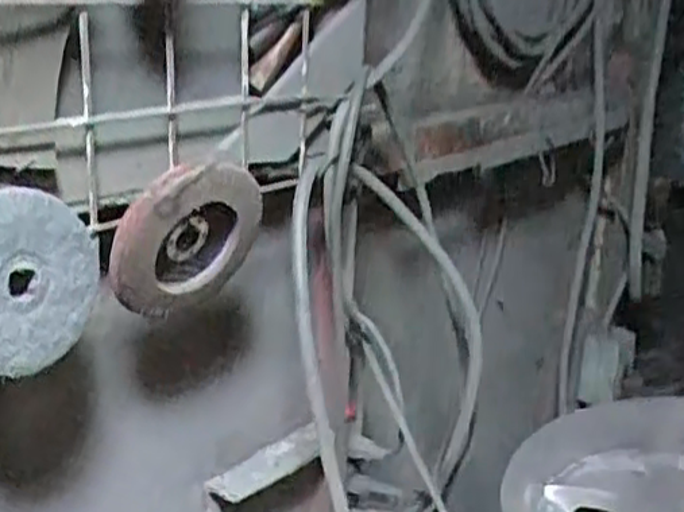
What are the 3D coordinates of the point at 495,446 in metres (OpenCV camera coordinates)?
(0.210, 0.261, 1.224)

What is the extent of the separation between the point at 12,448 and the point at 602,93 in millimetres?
731

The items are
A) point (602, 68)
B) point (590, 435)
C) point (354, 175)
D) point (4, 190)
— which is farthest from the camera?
point (602, 68)

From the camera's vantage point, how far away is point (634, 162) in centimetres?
112.2

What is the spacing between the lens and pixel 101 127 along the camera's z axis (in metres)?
0.440

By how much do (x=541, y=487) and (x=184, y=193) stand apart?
53.8 cm

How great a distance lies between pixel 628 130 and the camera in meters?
1.057

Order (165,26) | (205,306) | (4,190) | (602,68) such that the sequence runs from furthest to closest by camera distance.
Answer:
(602,68)
(205,306)
(165,26)
(4,190)

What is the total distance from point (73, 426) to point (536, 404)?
824 mm

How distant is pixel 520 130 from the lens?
847 millimetres

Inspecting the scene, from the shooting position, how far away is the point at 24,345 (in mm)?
409

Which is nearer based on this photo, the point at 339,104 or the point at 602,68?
the point at 339,104

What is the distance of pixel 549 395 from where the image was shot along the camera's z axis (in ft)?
4.027

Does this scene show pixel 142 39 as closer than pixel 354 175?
Yes

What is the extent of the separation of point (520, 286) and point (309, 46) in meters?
0.561

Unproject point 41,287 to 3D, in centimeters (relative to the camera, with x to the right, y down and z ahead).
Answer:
(-14.2, 1.5, 41.3)

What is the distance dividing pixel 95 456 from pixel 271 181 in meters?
0.206

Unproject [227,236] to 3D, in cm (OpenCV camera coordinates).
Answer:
(-6.6, -1.1, 50.4)

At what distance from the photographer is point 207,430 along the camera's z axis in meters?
0.619

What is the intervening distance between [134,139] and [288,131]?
12.3 cm

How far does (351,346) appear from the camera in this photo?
697 mm

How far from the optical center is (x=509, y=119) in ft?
2.715

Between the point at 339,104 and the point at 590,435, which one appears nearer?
the point at 339,104
